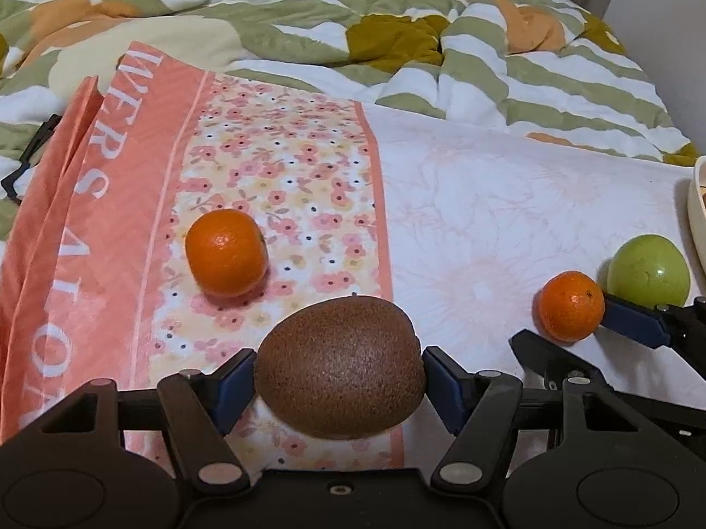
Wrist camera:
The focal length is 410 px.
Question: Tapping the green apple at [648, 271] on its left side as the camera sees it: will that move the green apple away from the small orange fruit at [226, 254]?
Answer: yes

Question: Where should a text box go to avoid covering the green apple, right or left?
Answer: left

